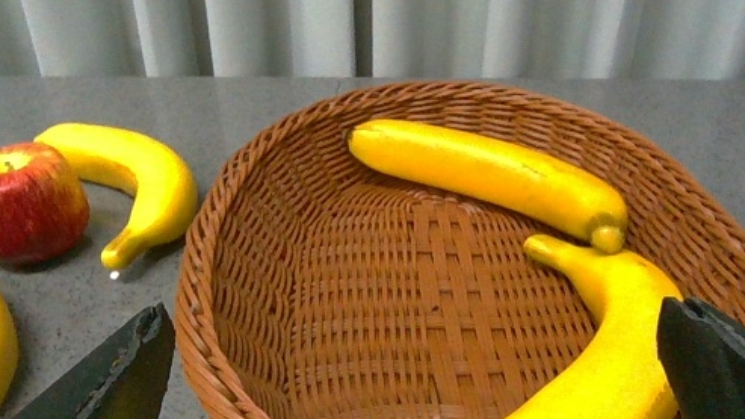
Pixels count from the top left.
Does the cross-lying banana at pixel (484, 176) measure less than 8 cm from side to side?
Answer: yes
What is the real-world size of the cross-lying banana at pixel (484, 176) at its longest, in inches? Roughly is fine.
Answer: ~7 in
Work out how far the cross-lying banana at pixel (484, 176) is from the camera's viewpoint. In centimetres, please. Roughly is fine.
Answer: ~38 cm
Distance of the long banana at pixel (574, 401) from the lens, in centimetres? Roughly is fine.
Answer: ~22 cm
